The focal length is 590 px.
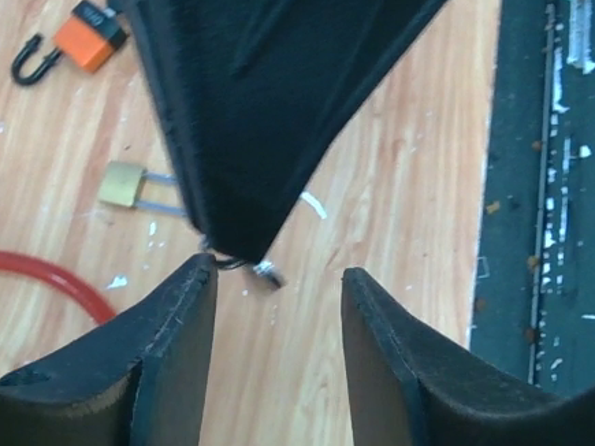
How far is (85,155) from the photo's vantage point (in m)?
0.419

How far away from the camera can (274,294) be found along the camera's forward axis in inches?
14.77

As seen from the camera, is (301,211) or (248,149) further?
(301,211)

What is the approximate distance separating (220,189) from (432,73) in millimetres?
338

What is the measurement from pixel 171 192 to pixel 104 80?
0.360 ft

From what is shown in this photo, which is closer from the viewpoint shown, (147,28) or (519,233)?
(147,28)

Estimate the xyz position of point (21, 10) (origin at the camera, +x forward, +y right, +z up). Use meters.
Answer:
(0.465, -0.225, 0.173)

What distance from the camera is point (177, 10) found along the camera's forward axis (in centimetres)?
8.2

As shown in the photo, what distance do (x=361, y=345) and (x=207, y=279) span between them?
0.038 m

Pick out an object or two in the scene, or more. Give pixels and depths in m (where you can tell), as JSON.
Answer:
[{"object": "brass padlock", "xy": [127, 185], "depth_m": 0.397}, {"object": "key", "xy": [261, 271]}]

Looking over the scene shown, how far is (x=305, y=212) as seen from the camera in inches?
15.30

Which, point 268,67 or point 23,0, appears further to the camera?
point 23,0

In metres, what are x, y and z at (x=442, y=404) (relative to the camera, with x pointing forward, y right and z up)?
(0.065, 0.016, -0.019)

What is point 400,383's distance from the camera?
77mm

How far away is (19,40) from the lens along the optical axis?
457 mm

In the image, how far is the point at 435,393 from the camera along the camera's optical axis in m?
0.070

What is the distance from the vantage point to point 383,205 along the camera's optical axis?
38.4 cm
